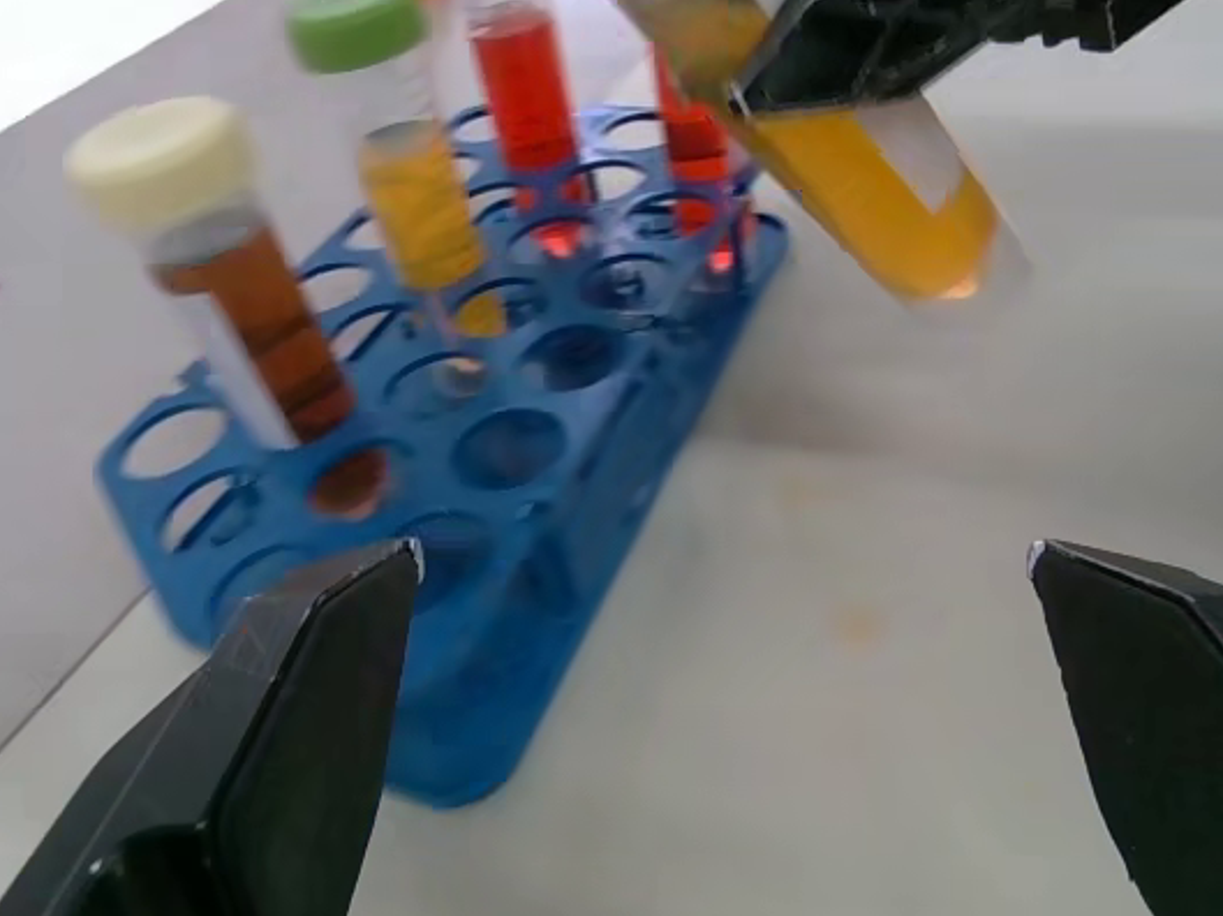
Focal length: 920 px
The width of the cream cap at column 158, row 163 is 3 cm.
